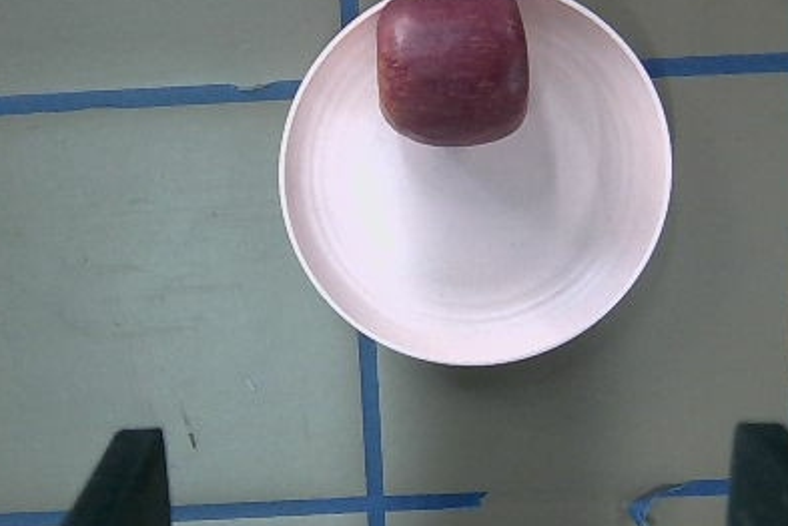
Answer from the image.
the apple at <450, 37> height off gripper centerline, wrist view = up 2.6 inches
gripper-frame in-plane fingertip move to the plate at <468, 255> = right 1.1 inches, down 1.9 inches
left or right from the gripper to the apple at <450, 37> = right
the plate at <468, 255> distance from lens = 19.7 inches
